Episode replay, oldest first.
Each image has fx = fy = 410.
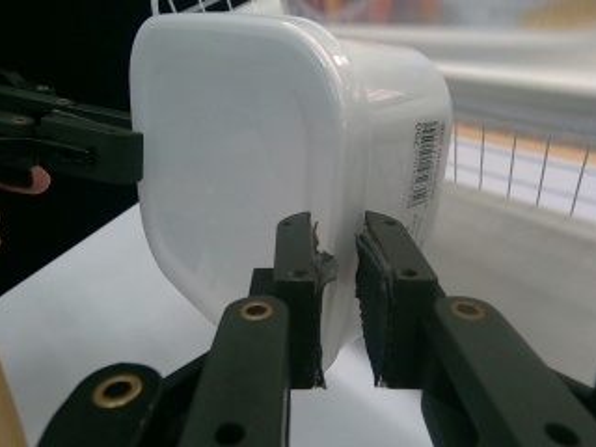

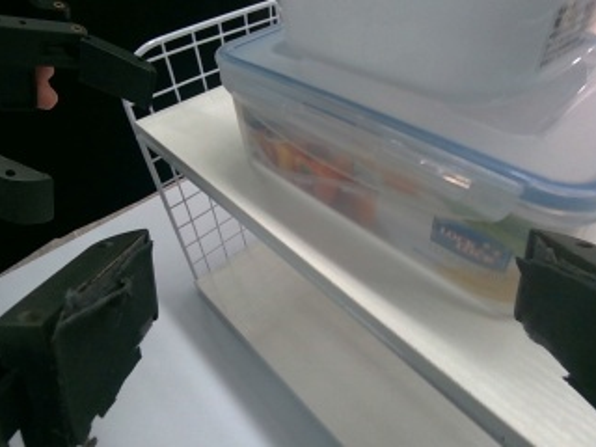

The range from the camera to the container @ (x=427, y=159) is one hundred thirty-four millimetres.
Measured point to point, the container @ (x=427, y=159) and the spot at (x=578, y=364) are seventy-six millimetres apart.
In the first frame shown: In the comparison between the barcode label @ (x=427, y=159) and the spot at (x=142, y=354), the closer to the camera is the barcode label @ (x=427, y=159).
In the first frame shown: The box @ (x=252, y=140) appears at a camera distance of one hundred thirty-five millimetres.
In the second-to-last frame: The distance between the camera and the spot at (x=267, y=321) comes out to sixty-four millimetres.
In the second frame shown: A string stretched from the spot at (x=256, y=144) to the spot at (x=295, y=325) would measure two hundred six millimetres.
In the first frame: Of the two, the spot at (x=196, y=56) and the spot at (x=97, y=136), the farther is the spot at (x=97, y=136).
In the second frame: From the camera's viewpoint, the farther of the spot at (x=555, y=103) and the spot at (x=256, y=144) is the spot at (x=256, y=144).
